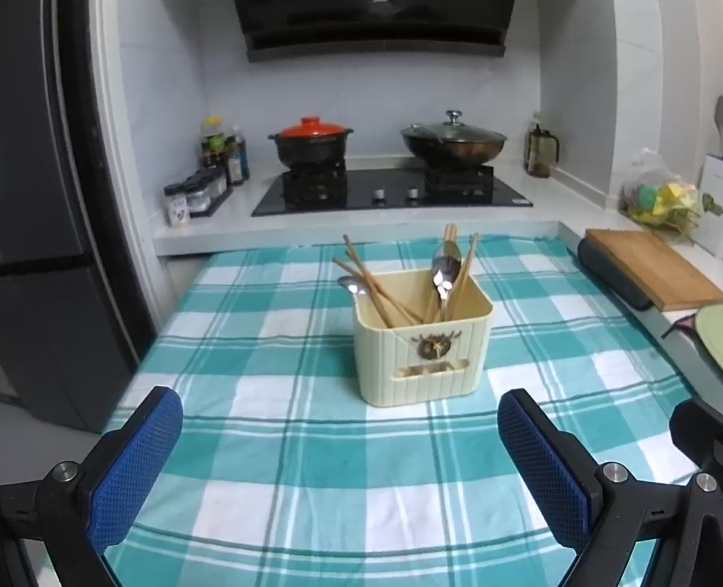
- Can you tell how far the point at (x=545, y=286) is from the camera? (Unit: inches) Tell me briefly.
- Measured from the camera, the point at (x=545, y=286) is 27.5 in away.
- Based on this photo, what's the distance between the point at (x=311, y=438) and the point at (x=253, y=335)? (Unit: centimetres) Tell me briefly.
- From the point at (x=311, y=438) to the point at (x=253, y=335) it is 23.5 cm.
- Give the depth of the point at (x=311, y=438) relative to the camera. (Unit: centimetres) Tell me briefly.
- The point at (x=311, y=438) lies at roughly 42.6 cm from the camera.
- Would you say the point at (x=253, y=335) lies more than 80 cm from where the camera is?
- No
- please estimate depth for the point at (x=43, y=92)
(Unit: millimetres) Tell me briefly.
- The point at (x=43, y=92) appears at a camera distance of 570 mm.
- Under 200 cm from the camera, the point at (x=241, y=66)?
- Yes
